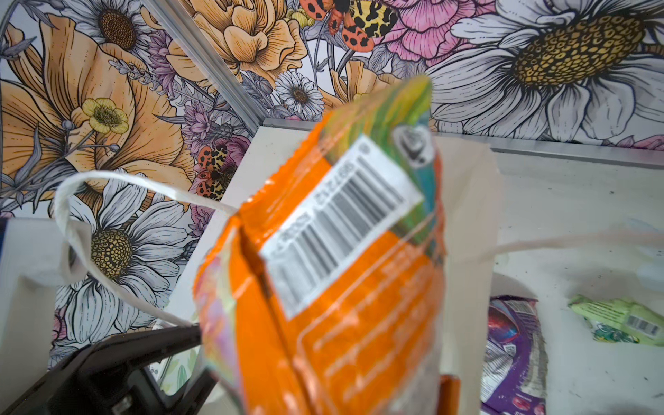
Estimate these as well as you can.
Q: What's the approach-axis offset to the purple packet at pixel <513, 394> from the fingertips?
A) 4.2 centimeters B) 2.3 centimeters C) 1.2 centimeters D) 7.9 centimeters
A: D
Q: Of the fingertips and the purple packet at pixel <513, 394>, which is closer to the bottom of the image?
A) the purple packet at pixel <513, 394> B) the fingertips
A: A
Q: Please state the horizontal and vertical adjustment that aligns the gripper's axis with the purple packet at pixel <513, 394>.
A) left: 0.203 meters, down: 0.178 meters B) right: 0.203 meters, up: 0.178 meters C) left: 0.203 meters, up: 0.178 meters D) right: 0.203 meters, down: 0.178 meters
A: D
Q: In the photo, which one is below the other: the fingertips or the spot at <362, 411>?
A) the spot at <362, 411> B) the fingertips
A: A
